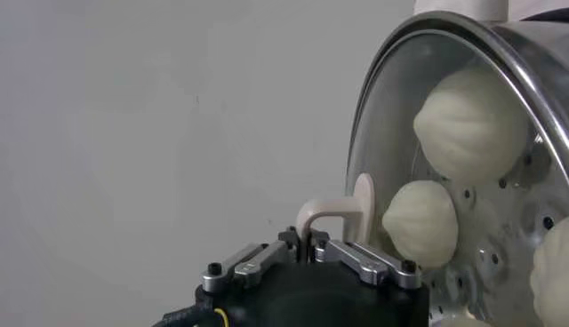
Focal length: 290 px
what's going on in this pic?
A gripper with metal-linked fingers is at the handle of a clear, metal-rimmed lid, with pale buns on a perforated metal steamer tray and a plain grey surface to the left.
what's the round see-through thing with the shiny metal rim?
a clear pot or steamer lid
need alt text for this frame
A robot gripper holds the pale handle of a clear lid, with white buns visible in a steamer behind it.
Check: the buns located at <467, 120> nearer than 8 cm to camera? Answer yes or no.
No
